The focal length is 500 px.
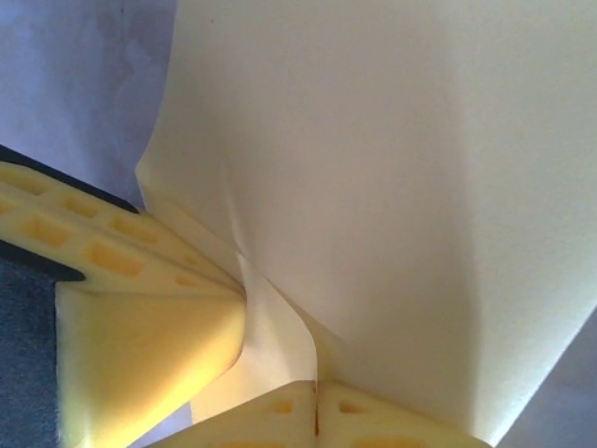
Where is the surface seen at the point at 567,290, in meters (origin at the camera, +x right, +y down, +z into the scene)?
(0.036, 0.009, 0.065)

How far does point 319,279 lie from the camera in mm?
93

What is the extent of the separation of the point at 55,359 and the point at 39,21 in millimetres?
124

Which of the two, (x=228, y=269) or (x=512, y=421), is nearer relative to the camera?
(x=512, y=421)

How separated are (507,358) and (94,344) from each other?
6.2cm

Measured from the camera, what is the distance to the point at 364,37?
0.082 meters

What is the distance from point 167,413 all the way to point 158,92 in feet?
0.239

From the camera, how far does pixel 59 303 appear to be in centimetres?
7.4

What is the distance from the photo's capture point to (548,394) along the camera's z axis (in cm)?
6.8

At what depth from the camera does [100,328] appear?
0.077 metres

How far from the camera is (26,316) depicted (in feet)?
0.240

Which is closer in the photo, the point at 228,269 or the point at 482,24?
the point at 482,24

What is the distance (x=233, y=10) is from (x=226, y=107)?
0.019 m

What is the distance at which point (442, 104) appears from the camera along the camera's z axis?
7.4 cm

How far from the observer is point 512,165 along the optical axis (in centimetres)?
6.8

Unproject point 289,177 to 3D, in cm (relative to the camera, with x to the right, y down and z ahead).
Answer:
(-0.2, -0.9, 9.5)

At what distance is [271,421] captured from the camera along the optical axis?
7.4 cm

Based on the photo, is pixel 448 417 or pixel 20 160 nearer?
pixel 448 417

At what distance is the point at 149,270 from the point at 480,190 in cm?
5.9

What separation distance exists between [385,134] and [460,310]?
0.100 ft

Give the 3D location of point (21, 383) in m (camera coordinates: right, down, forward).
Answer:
(-0.042, 0.024, 0.076)
